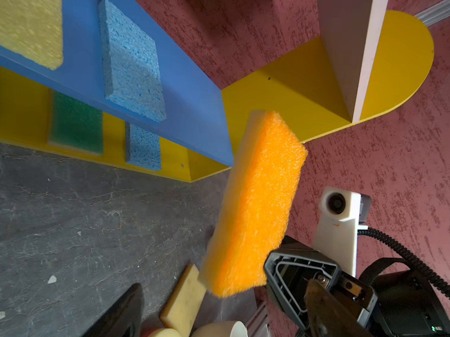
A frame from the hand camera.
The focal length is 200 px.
is the gripper right of the dark green sponge at [76, 123]
True or false?
True.
up or down, gripper frame, gripper line to the dark green sponge at [76, 123], how far
Up 2.1 cm.
